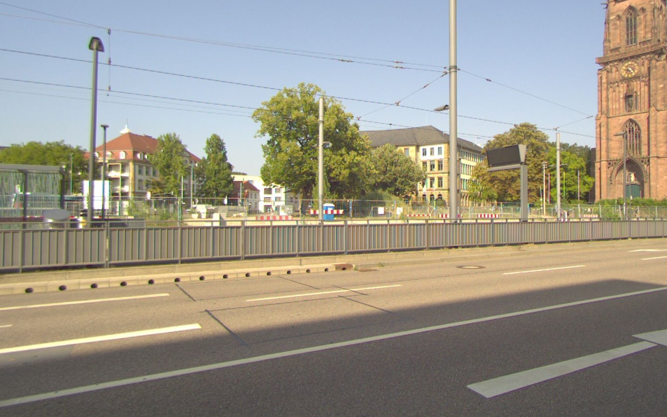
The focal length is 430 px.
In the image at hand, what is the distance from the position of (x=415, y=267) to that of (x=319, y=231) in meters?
2.81

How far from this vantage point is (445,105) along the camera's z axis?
14.2m

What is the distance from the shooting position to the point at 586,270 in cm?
927

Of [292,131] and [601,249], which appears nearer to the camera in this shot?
[601,249]

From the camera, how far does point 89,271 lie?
9237 mm

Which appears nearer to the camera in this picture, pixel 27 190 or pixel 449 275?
pixel 449 275

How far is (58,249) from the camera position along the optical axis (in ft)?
30.1

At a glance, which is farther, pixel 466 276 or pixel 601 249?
pixel 601 249

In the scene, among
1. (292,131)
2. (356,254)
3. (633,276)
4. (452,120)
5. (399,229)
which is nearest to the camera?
(633,276)

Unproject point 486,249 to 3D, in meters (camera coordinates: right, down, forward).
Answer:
(5.02, 1.28, 13.84)

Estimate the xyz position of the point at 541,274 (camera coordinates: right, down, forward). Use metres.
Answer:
(4.42, 1.35, 8.86)

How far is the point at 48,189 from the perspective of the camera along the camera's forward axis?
18.3 m

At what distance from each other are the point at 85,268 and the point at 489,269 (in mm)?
8670

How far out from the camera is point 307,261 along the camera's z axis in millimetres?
11238

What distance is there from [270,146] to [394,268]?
6043 cm

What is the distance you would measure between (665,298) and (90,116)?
11.2 m

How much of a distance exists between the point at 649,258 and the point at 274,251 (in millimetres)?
10344

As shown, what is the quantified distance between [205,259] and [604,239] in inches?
615

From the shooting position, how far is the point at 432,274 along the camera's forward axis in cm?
929

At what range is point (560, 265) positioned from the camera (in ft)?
33.4

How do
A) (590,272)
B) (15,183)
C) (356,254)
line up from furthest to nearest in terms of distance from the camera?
(15,183) > (356,254) > (590,272)

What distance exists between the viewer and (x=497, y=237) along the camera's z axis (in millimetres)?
14656

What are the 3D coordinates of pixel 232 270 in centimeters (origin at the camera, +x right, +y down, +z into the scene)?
(-227, 135, 1002)
